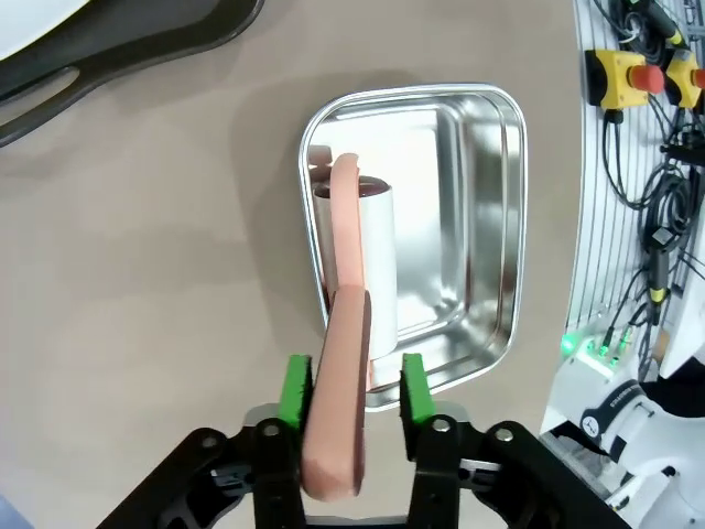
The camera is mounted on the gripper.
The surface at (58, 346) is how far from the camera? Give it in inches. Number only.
8
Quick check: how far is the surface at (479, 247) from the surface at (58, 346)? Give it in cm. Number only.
29
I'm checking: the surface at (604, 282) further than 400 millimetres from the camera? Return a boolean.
true
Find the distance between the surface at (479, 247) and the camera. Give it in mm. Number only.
266
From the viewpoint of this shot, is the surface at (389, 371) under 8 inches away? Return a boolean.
false
